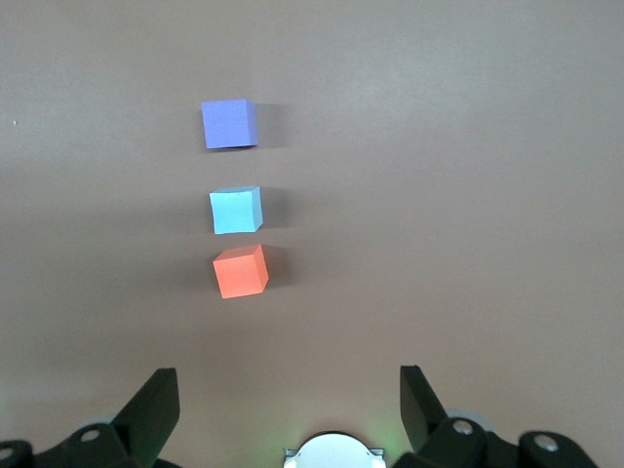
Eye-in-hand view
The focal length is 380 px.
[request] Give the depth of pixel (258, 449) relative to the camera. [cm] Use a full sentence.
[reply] Pixel (258, 449) sits 71.0 centimetres from the camera.
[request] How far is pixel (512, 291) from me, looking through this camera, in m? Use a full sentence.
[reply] From where the picture was taken, pixel (512, 291) is about 0.605 metres away.
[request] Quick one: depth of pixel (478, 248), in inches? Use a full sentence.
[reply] Pixel (478, 248) is at a depth of 23.2 inches.
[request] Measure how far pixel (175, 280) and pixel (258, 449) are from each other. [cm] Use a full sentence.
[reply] distance from pixel (175, 280) to pixel (258, 449) is roughly 36.4 centimetres
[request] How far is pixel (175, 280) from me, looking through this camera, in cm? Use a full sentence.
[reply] The distance from the camera to pixel (175, 280) is 63.0 centimetres.
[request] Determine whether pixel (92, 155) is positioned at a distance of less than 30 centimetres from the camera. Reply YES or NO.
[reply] NO.
